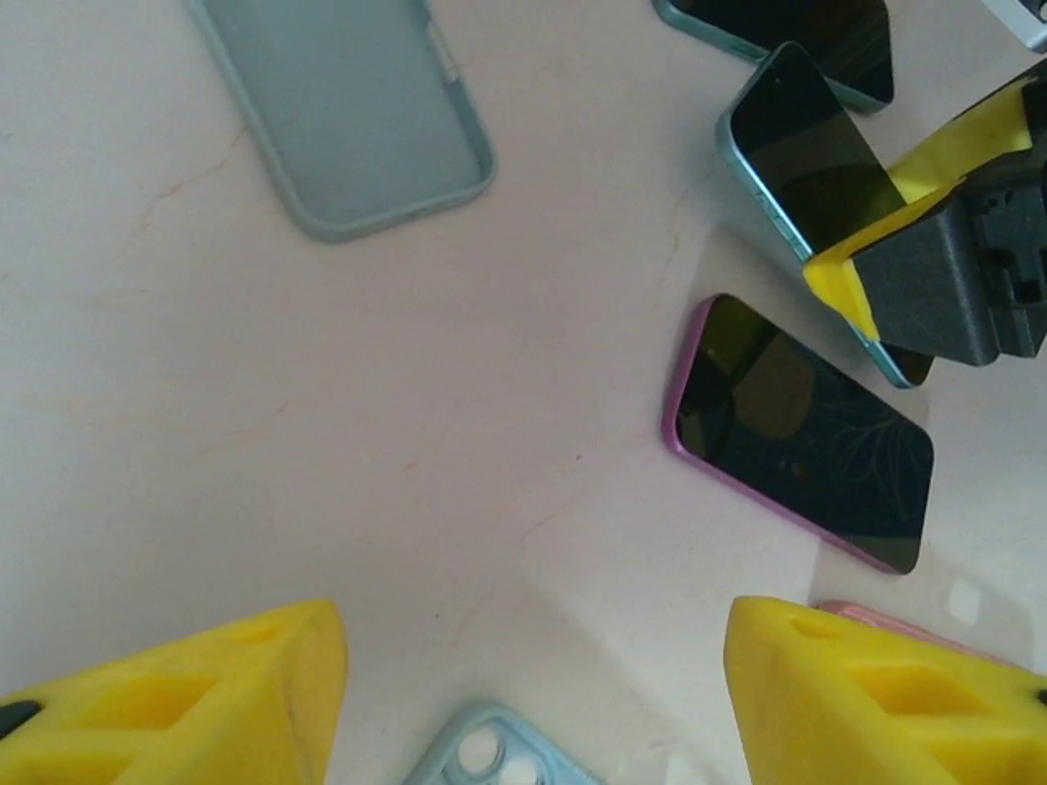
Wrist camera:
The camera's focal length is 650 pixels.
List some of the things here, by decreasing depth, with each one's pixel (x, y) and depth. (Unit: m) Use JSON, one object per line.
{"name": "light blue phone case", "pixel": [728, 41], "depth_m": 0.294}
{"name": "purple smartphone", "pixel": [748, 406], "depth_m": 0.255}
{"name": "pink phone case", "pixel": [692, 339], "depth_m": 0.253}
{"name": "light blue phone case", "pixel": [725, 139], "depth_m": 0.236}
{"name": "light blue phone case", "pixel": [362, 120], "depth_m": 0.216}
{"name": "light blue phone case", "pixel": [488, 743], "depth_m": 0.197}

